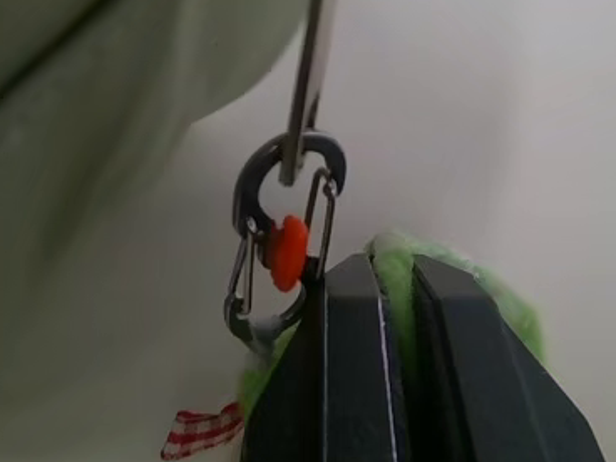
> Say the depth of the spot at pixel x=407, y=293.
a) 84 mm
b) 120 mm
a) 84 mm
> Let me know how far beyond the spot at pixel x=302, y=256 the spot at pixel x=518, y=138 sits along the viewing direction.
a) 74 mm
b) 41 mm
c) 23 mm
a) 74 mm
> If you stretched a string from the spot at pixel x=39, y=39 straight to the spot at pixel x=302, y=256, how long would it be?
a) 22 mm
b) 15 mm
c) 46 mm
d) 32 mm
c) 46 mm
> From the camera's point of view, is the spot at pixel x=457, y=432 more than 30 mm away?
a) No
b) Yes
b) Yes
> So is the spot at pixel x=39, y=39 further from the camera than 90 mm, would you say?
a) Yes
b) No
b) No
> depth of the spot at pixel x=559, y=417
a) 64 mm
b) 104 mm
c) 169 mm
a) 64 mm
> Find the distance between the spot at pixel x=343, y=335 and the camera.
a) 33 mm
b) 71 mm
b) 71 mm
